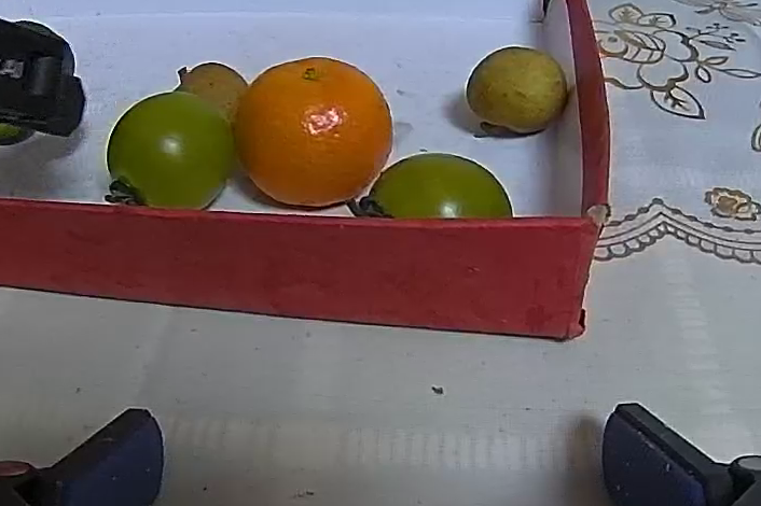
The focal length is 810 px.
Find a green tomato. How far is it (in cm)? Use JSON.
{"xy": [173, 150], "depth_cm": 20.4}
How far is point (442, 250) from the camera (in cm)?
16.9
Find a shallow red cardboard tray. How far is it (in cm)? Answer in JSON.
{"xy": [466, 276], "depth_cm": 17.3}
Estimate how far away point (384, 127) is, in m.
0.213
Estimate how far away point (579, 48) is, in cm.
24.7
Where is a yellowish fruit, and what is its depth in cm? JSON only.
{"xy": [520, 90], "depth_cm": 23.6}
